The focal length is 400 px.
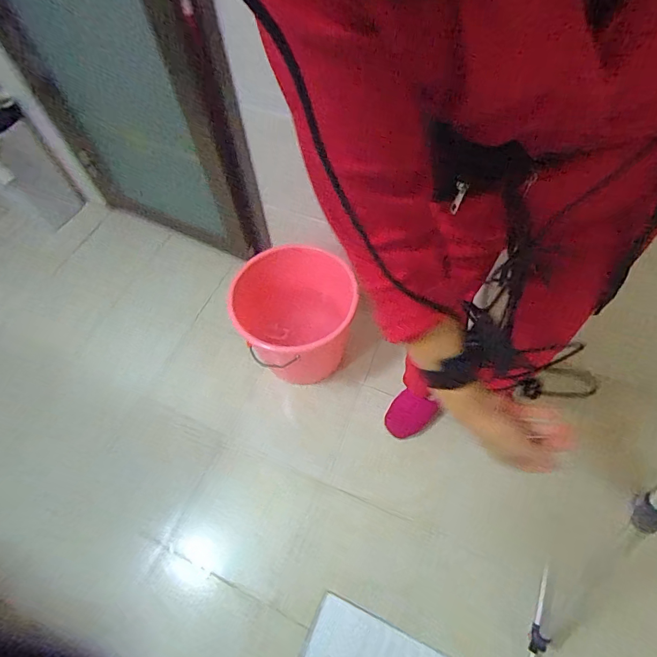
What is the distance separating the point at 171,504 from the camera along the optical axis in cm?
102.2

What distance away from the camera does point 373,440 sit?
107.1 centimetres

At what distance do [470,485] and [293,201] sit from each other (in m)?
0.879

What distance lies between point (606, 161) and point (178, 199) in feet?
3.003

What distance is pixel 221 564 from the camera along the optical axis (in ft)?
3.145

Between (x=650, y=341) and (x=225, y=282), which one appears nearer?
(x=650, y=341)

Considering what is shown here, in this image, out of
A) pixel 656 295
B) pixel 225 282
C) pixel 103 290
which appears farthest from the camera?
pixel 225 282

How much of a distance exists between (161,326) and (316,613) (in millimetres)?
910

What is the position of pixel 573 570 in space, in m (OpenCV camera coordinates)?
(0.537, 0.532, 0.872)

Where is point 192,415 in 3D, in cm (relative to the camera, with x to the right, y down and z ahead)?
(-39.1, 24.9, 113.9)

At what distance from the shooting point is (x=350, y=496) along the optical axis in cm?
101.3

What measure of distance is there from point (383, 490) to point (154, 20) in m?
1.181

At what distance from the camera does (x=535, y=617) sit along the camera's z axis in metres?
0.829

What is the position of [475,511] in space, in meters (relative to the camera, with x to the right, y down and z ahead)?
(0.353, 0.439, 0.955)

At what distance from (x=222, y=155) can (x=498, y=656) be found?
1.318m

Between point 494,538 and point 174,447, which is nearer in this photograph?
point 494,538

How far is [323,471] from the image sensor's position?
1054 millimetres

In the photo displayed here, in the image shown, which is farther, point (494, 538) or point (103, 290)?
point (103, 290)

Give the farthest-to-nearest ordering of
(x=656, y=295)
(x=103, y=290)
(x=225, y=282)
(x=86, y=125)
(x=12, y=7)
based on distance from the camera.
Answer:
1. (x=225, y=282)
2. (x=103, y=290)
3. (x=656, y=295)
4. (x=86, y=125)
5. (x=12, y=7)

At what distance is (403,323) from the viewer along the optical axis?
1.256ft

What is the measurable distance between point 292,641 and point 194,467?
464 mm

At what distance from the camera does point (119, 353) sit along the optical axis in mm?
1104

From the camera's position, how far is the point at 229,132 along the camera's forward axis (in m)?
1.037
